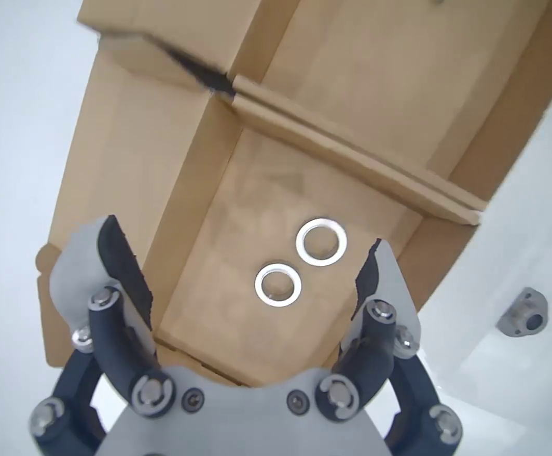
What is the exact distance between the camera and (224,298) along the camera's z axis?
291mm

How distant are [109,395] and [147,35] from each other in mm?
469

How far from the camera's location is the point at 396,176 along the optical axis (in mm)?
191

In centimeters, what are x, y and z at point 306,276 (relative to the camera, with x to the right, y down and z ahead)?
(3.3, 5.2, 27.7)

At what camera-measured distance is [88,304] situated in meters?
0.069

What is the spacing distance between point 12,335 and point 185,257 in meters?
0.535

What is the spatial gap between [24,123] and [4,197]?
14.3cm

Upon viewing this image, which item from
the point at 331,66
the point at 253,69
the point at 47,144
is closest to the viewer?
the point at 253,69

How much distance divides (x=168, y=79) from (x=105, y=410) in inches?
19.01

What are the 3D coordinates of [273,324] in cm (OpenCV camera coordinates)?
(-0.3, 11.4, 29.2)

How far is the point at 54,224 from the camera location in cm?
36.2

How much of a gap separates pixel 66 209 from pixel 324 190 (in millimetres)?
390

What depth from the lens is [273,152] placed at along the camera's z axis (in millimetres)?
253

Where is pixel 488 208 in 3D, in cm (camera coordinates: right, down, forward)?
(16.6, -1.6, 20.4)

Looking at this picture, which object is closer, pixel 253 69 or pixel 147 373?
pixel 147 373

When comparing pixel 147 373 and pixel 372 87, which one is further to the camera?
pixel 372 87

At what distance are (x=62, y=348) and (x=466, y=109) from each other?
483 mm

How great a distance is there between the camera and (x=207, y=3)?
193 mm

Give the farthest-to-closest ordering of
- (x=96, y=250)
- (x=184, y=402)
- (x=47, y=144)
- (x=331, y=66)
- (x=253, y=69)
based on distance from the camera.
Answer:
1. (x=47, y=144)
2. (x=331, y=66)
3. (x=253, y=69)
4. (x=96, y=250)
5. (x=184, y=402)

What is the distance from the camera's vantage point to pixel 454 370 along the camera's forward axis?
19.7cm

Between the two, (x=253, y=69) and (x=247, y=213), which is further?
(x=247, y=213)

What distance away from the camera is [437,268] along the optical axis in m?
0.217

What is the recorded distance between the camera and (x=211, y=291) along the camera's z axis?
291 mm
